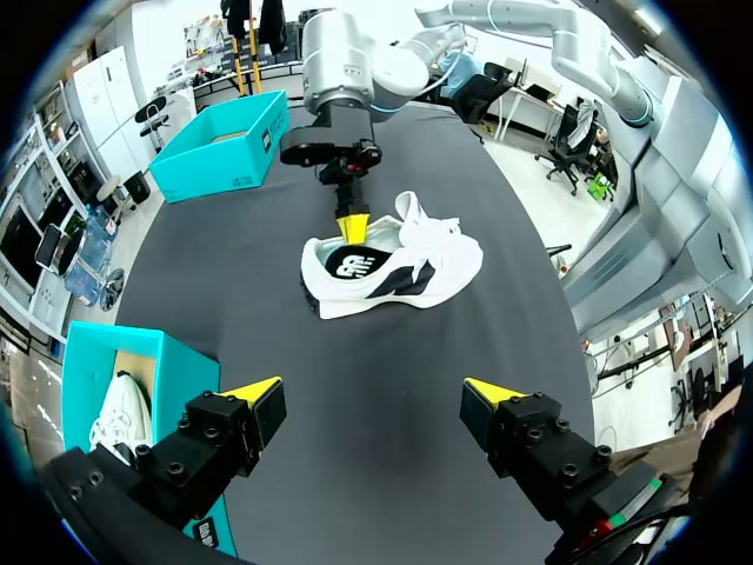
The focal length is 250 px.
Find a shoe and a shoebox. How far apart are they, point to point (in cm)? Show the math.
Shoe: pixel (417, 261), depth ≈ 33.0 cm
Shoebox: pixel (224, 152), depth ≈ 39.7 cm
Difference across the image ≈ 45.2 cm
Depth difference = 39.7 - 33.0 = 6.7 cm
Distance = sqrt(difference across the image^2 + depth difference^2) = sqrt(45.2^2 + 6.7^2) = 45.7 cm
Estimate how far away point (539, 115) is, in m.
2.565
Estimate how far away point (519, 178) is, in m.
1.976
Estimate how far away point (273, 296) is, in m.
0.374
